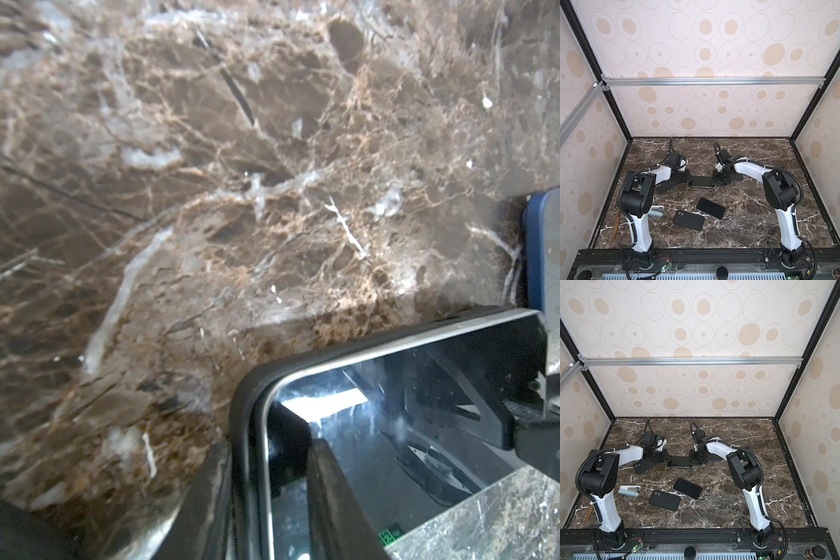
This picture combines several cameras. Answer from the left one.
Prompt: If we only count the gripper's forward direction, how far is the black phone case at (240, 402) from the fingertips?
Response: 0.7 cm

